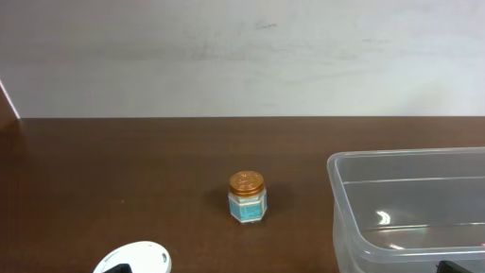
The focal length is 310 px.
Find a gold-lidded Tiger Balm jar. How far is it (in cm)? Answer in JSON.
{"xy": [247, 197], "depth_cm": 34.0}
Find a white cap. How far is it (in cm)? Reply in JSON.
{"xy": [145, 254], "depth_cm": 16.3}
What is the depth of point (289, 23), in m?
0.528
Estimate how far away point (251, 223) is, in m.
0.360
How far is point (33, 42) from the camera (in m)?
0.546
